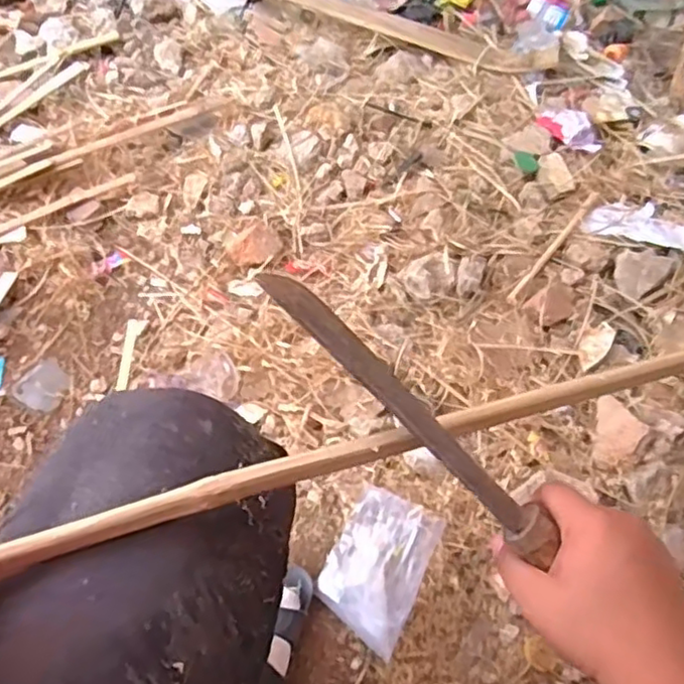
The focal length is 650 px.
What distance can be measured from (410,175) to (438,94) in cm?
20.8

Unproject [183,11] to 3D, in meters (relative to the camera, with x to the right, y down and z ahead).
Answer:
(-0.286, -0.597, 1.210)

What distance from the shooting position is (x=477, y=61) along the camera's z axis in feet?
3.875

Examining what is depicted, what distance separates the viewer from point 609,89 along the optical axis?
115.2cm

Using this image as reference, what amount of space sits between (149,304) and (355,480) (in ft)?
1.319

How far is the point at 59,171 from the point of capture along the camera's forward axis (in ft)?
3.323

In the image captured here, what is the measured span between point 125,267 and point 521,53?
2.562 ft

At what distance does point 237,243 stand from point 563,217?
0.507 m

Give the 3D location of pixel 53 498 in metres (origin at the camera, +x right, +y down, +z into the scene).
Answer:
(-0.174, 0.095, 0.392)

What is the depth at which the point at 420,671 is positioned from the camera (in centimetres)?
72.1

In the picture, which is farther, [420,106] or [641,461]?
[420,106]

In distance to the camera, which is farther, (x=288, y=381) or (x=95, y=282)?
(x=95, y=282)

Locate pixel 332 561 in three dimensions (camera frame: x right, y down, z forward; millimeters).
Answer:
(-11, 260, 759)

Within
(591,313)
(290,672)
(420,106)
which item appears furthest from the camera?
(420,106)

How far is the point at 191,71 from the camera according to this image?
3.807ft

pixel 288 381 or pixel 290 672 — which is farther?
pixel 288 381

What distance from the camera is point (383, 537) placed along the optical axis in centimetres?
75.7

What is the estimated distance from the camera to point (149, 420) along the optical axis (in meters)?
0.411

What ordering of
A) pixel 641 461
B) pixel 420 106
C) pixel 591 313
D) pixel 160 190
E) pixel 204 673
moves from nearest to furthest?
pixel 204 673
pixel 641 461
pixel 591 313
pixel 160 190
pixel 420 106

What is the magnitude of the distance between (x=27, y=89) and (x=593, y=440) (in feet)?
3.350

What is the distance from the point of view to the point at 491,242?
991 millimetres

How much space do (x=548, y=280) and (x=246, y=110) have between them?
575mm

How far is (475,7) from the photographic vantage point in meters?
1.261
